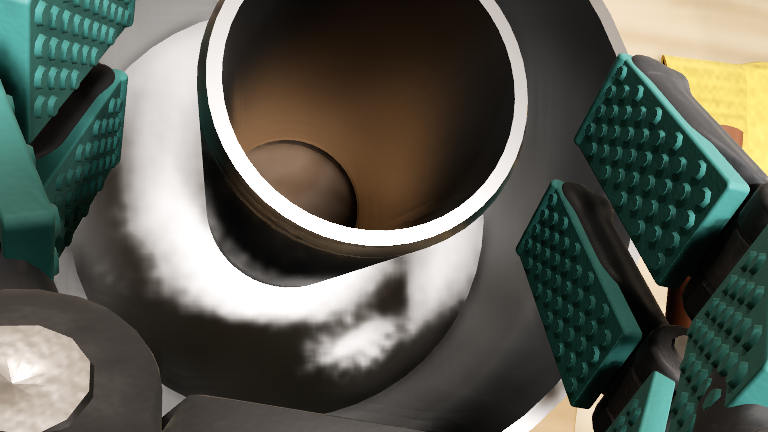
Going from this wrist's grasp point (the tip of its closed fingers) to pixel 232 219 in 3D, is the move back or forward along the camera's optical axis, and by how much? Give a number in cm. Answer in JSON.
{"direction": "forward", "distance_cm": 1.9}

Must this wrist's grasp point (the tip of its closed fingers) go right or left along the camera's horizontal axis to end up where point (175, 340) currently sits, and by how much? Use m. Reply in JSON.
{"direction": "left", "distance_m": 0.068}

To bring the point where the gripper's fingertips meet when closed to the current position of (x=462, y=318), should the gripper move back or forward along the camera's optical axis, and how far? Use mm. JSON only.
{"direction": "forward", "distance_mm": 127}

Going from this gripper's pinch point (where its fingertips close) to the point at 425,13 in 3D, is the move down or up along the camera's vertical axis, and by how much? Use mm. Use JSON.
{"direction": "up", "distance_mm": 26}

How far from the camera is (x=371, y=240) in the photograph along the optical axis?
0.11 metres

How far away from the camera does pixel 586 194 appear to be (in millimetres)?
143

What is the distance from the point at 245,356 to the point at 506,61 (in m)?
0.16

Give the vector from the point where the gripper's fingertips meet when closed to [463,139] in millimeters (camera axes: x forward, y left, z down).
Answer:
(22, -22, -1)

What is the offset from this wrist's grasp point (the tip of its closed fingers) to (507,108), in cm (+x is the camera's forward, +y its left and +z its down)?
(-0.1, -2.7, -0.4)

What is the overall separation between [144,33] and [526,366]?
0.542 ft

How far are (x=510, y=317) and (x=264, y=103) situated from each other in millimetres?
100

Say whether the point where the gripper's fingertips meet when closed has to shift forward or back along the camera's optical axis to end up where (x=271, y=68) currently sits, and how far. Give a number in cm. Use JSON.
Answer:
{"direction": "forward", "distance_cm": 4.5}

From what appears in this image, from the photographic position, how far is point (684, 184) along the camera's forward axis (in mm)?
103

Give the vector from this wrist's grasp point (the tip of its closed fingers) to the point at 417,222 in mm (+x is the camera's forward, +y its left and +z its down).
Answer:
(21, -12, 17)

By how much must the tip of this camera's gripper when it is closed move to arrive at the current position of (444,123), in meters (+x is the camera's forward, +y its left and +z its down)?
(0.034, -0.019, -0.006)

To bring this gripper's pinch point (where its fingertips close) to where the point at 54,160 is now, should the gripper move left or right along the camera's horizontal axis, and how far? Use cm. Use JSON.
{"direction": "left", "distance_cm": 4.5}

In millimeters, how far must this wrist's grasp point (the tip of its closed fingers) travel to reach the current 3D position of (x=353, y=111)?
84

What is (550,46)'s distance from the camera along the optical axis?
0.20 meters

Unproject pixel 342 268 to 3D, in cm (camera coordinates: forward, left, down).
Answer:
(14.8, 0.9, 1.1)

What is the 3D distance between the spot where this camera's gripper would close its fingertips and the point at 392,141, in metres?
0.07
